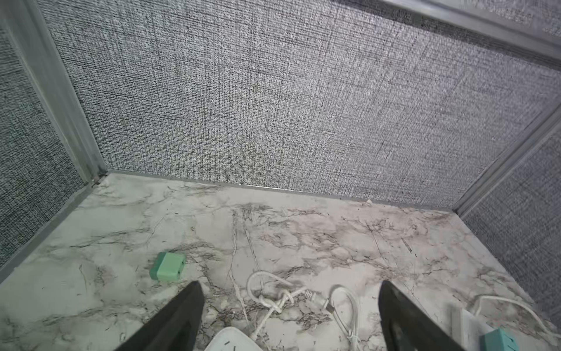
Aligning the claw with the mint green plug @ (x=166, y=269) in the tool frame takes 209 mm left and 197 mm down.
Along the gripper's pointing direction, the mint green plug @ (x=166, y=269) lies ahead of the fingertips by 174 mm.
